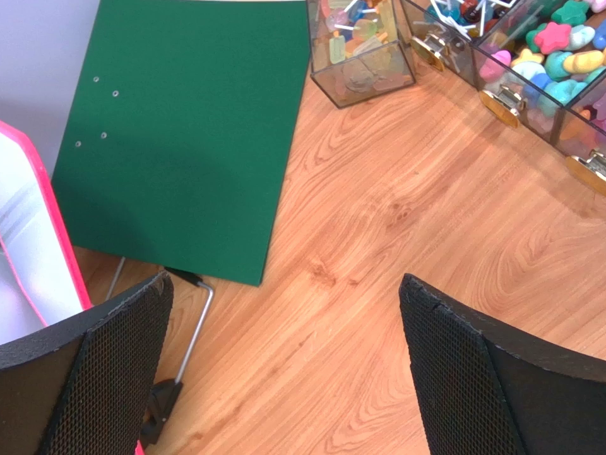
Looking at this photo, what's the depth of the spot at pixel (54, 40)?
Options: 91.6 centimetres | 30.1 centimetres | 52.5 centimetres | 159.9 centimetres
52.5 centimetres
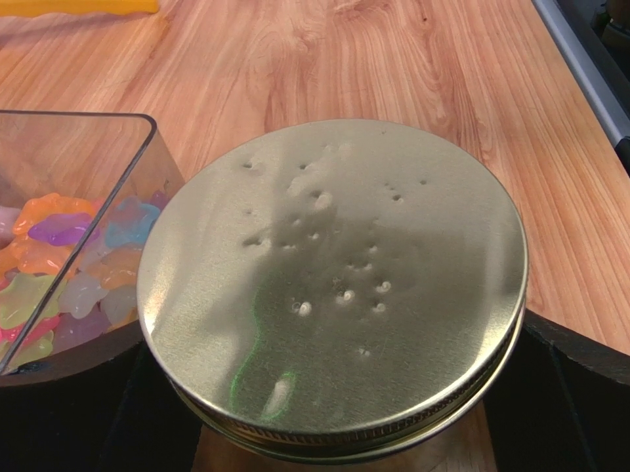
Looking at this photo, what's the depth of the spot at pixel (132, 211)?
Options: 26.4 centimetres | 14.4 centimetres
14.4 centimetres
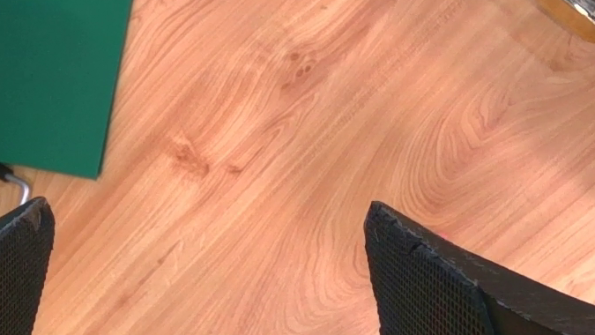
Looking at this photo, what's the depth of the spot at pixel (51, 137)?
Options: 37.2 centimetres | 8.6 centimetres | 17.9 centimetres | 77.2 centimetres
37.2 centimetres
